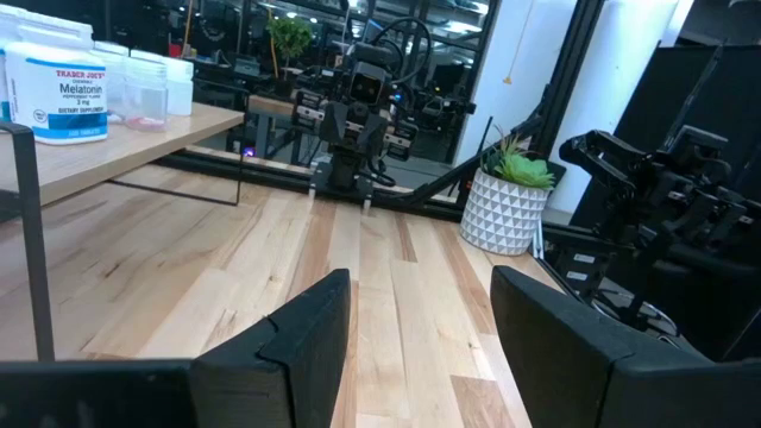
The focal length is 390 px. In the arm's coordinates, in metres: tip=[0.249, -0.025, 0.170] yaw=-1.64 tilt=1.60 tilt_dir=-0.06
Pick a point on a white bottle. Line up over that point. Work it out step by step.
White bottle: at (54, 70)
Spot straight below the gripper: below the picture
Offset right in the picture ≈ -0.239 m
Offset up in the picture ≈ 0.171 m
Picture right, in the arm's axes = (cos(yaw), sin(yaw)) = (cos(-1.64), sin(-1.64)) = (-0.069, -0.998)
Picture up, in the arm's axes = (-sin(yaw), cos(yaw)) = (0.998, -0.069)
Move = offset right · picture right + offset up · picture up = -0.239 · (-0.069, -0.998) + 0.171 · (0.998, -0.069) = (0.187, 0.227) m
New position = tip + move = (0.249, -0.025) + (0.187, 0.227) = (0.436, 0.202) m
Length of the move = √(0.187² + 0.227²) = 0.294 m
Lined up before the move (within 0.02 m)? 0.294 ≥ 0.02, so no
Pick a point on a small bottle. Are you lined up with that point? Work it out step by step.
Small bottle: at (146, 71)
Spot straight below the gripper: below the picture
Offset right in the picture ≈ -0.239 m
Offset up in the picture ≈ 0.273 m
Picture right, in the arm's axes = (cos(yaw), sin(yaw)) = (cos(-1.64), sin(-1.64)) = (-0.069, -0.998)
Picture up, in the arm's axes = (-sin(yaw), cos(yaw)) = (0.998, -0.069)
Move = offset right · picture right + offset up · picture up = -0.239 · (-0.069, -0.998) + 0.273 · (0.998, -0.069) = (0.289, 0.220) m
New position = tip + move = (0.249, -0.025) + (0.289, 0.220) = (0.538, 0.195) m
Length of the move = √(0.289² + 0.220²) = 0.363 m
Lined up (within 0.02 m)? 0.363 ≥ 0.02, so no
